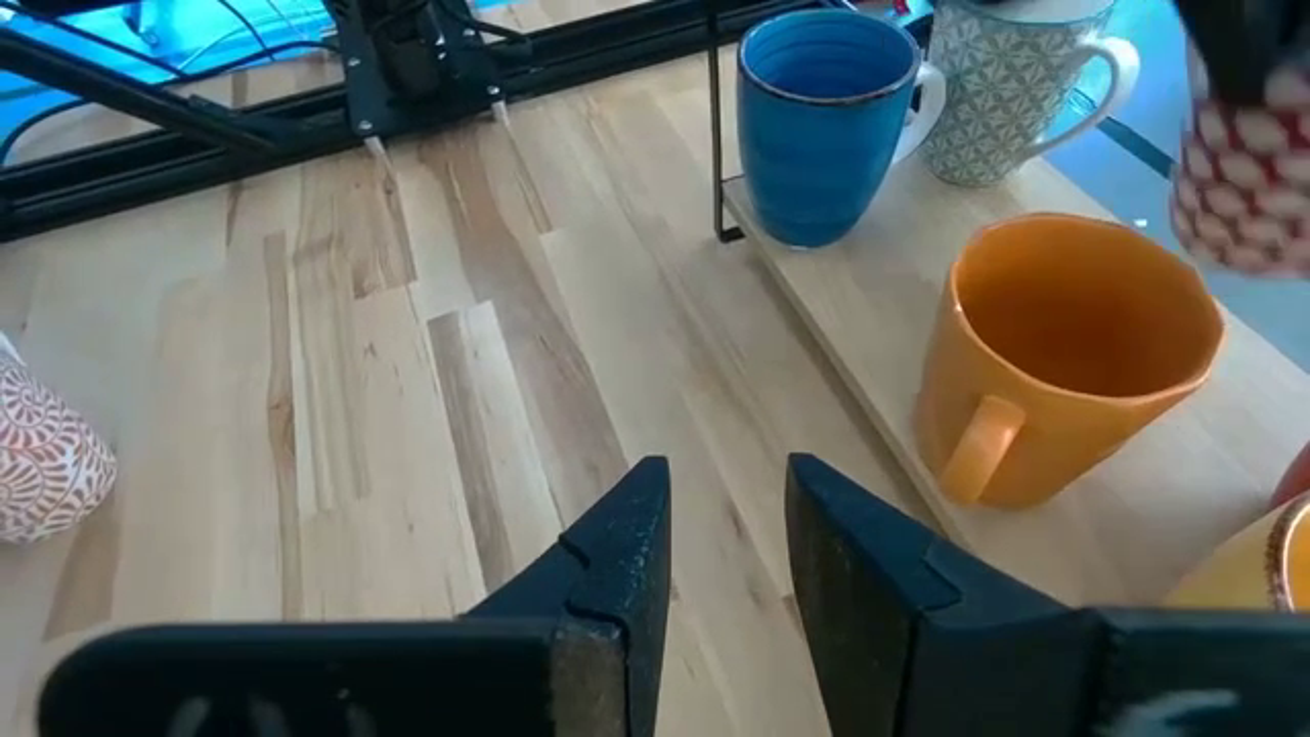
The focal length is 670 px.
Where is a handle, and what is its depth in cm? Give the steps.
Position in the image: (989, 437)
Edges: (953, 499), (1007, 402)
Size in the image = sqrt((1007 - 953)^2 + (499 - 402)^2) = 111 px
Physical size ≈ 3.7 cm
Distance from the camera = focal length * physical size / size in the image = 670 * 3.7 / 111 = 22.3 cm
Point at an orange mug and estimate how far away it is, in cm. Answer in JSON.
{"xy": [1079, 324], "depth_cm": 27.4}
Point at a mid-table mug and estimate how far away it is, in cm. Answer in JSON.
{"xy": [1012, 50], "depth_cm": 32.5}
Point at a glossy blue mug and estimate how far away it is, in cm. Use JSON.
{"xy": [834, 68], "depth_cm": 35.6}
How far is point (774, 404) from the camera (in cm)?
37.9
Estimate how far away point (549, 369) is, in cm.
40.4
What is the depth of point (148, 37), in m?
0.704
